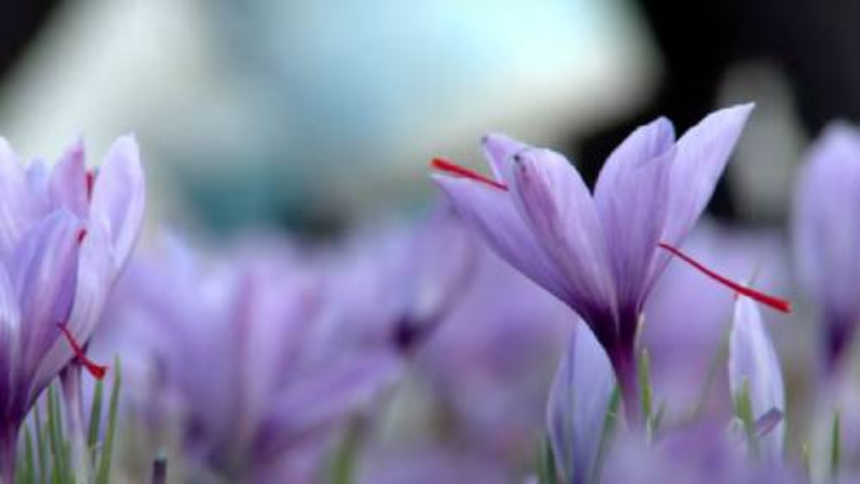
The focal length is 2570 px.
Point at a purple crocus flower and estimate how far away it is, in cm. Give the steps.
Pixel: (602, 223)
Edges: (482, 236), (709, 198)
Size in pixels = √((709 - 482)² + (236 - 198)²) = 230 px
Physical size ≈ 4.5 cm
Depth = focal length × physical size / size in pixels = 2570 × 4.5 / 230 = 50.3 cm
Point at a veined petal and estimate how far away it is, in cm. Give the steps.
Pixel: (635, 207)
Edges: (626, 307), (644, 126)
Size in pixels = √((644 - 626)² + (307 - 126)²) = 182 px
Physical size ≈ 3.5 cm
Depth = focal length × physical size / size in pixels = 2570 × 3.5 / 182 = 49.4 cm
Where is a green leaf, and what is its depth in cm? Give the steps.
Pixel: (747, 417)
Edges: (743, 379), (754, 457)
Size in pixels = √((754 - 743)² + (457 - 379)²) = 79 px
Physical size ≈ 1.5 cm
Depth = focal length × physical size / size in pixels = 2570 × 1.5 / 79 = 48.8 cm
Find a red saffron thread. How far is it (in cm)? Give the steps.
Pixel: (731, 283)
Edges: (659, 245), (790, 310)
Size in pixels = √((790 - 659)² + (310 - 245)²) = 146 px
Physical size ≈ 2.9 cm
Depth = focal length × physical size / size in pixels = 2570 × 2.9 / 146 = 51.0 cm
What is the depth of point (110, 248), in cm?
50.1
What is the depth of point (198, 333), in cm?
65.4
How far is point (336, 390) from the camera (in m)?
0.640
